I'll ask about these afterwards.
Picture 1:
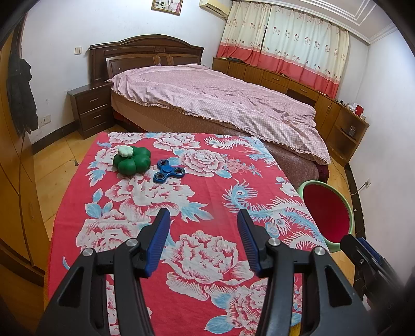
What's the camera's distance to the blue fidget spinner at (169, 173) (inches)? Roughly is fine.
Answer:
14 inches
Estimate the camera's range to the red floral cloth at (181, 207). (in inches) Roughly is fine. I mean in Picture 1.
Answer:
12 inches
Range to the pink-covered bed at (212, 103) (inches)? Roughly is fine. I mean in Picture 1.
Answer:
37 inches
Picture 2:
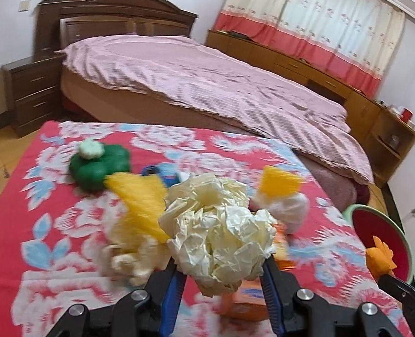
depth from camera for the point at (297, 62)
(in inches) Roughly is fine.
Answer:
103 inches
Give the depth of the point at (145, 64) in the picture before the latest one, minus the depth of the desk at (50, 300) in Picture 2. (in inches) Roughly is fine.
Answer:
59 inches
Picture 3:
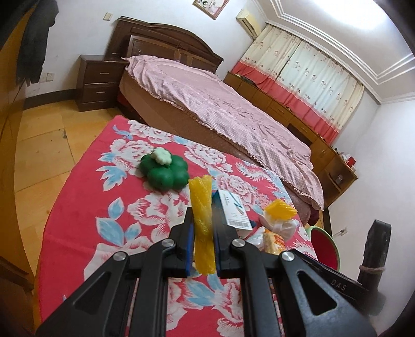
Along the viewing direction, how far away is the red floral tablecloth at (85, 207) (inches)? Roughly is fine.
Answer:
7 inches
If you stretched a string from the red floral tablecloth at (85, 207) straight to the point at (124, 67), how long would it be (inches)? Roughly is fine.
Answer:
59 inches
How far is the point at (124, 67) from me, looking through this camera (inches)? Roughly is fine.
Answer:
44 inches
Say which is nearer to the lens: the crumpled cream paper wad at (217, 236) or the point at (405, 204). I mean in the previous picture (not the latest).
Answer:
the crumpled cream paper wad at (217, 236)
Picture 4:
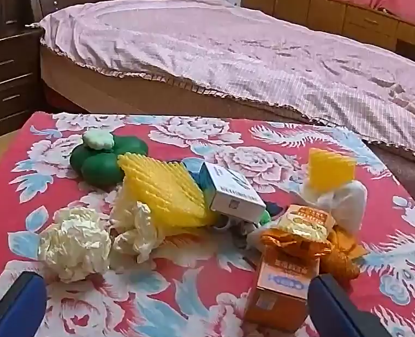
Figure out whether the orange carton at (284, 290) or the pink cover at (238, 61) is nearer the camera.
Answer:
the orange carton
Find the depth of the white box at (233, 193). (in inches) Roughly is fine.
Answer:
12 inches
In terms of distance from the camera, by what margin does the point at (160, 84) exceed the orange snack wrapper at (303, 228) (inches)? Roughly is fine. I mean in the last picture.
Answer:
34 inches
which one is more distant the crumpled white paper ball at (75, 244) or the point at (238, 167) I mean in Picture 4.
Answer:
the point at (238, 167)
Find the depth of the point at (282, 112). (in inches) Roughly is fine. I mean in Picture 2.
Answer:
34 inches
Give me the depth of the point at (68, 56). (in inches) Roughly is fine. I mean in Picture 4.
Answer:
53 inches
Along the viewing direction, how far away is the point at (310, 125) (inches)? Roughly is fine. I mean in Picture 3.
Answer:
105 inches
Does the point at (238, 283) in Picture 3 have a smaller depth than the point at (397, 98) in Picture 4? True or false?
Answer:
true
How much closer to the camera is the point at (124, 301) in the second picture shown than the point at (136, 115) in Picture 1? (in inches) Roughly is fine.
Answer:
45 inches
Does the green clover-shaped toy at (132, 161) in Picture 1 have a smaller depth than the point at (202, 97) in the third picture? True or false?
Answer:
true
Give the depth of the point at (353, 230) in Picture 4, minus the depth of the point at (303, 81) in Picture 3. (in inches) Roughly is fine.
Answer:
-84 inches
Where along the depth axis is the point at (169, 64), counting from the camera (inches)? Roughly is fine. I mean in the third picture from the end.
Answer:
51 inches
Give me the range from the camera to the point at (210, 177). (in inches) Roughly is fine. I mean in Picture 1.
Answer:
14 inches
